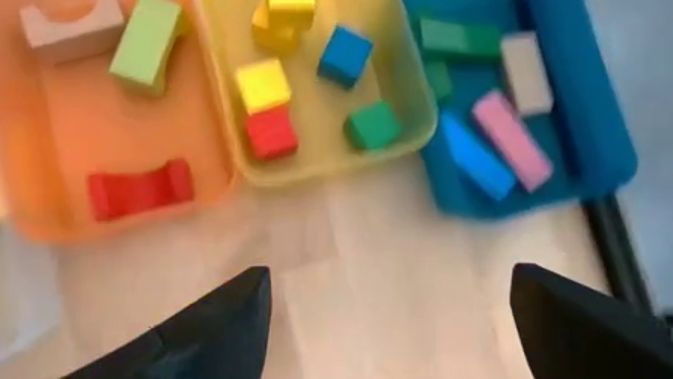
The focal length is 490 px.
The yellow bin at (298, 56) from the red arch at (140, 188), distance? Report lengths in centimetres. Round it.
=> 15
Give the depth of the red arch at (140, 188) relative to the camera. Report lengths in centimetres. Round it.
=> 33
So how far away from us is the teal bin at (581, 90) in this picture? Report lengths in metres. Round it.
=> 0.35
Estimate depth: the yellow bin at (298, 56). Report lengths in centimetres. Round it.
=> 37
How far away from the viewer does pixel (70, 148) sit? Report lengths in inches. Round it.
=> 13
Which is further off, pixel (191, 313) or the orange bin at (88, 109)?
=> orange bin at (88, 109)
